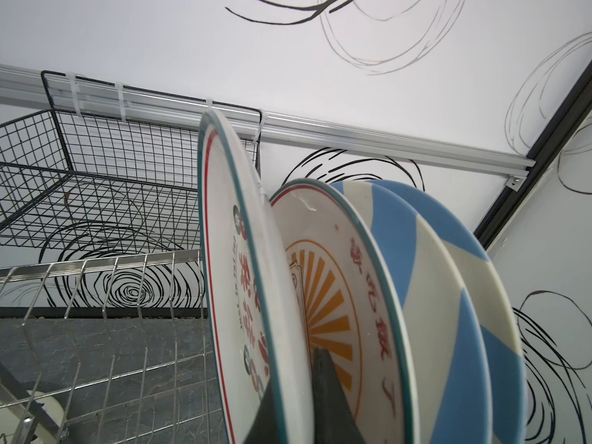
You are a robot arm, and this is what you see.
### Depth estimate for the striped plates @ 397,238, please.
approximately 13.3 centimetres

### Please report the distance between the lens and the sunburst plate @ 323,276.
approximately 14.8 centimetres

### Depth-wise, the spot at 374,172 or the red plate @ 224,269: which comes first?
the red plate @ 224,269

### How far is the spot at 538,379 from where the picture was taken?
approximately 45.1 centimetres

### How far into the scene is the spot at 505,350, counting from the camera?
approximately 10.1 centimetres

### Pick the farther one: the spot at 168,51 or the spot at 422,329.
the spot at 168,51

